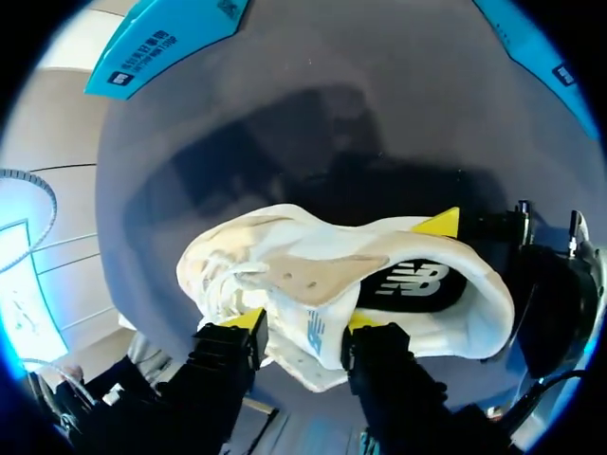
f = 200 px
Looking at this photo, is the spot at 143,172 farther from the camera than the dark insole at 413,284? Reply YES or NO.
YES.

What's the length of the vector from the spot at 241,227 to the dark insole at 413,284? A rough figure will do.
About 6 inches apart.

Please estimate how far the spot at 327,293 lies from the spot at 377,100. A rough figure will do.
They're about 7 inches apart.

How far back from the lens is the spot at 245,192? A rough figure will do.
8 inches from the camera.

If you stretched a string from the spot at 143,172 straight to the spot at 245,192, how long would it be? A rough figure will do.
Roughly 9 inches.

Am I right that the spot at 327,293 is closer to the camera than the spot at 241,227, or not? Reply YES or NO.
YES.

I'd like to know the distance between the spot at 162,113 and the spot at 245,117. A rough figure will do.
I'd say 7 inches.

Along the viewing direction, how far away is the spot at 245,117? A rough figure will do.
8 inches from the camera.

